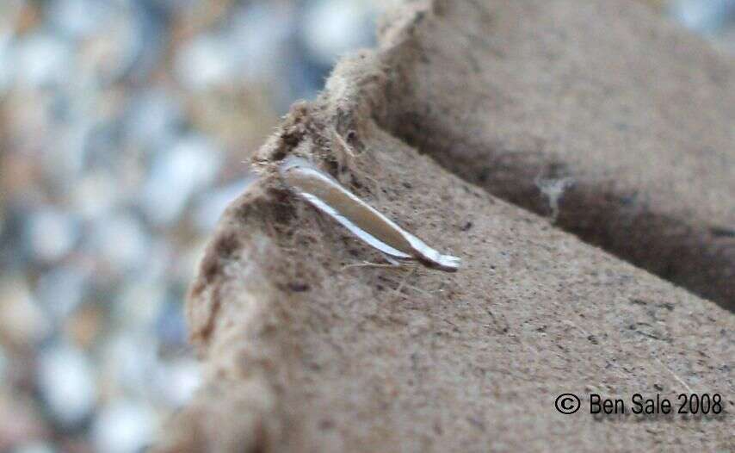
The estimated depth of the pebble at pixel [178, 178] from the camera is 20.2 cm.
